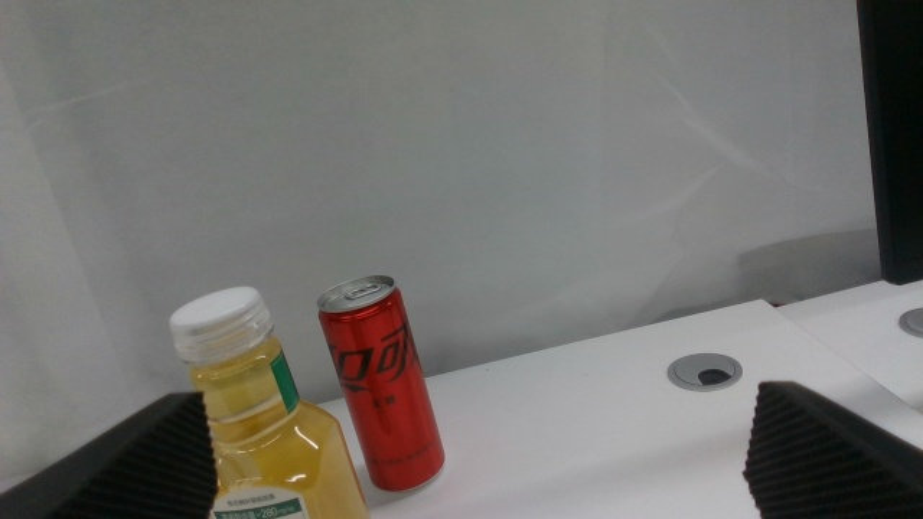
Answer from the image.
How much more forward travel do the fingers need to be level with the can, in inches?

10.8 inches ahead.

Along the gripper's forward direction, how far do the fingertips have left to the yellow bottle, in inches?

Roughly 5.7 inches ahead of the tips.

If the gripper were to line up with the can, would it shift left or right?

My answer: left.

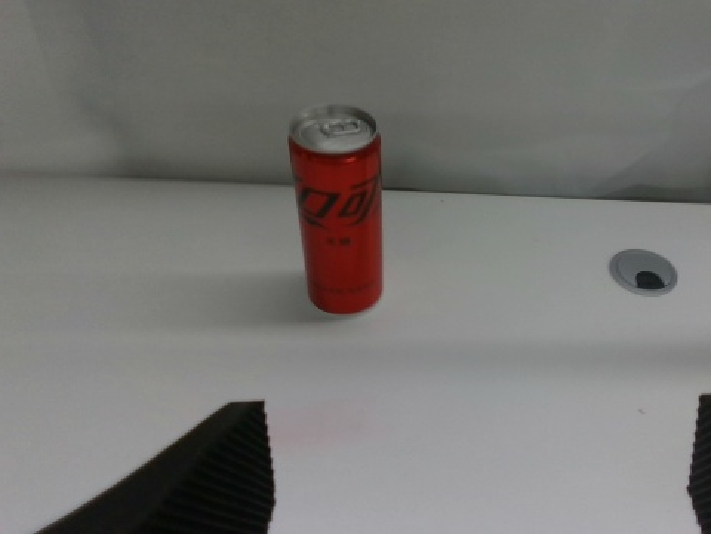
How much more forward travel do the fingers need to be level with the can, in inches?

12.3 inches ahead.

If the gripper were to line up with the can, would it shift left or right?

My answer: left.

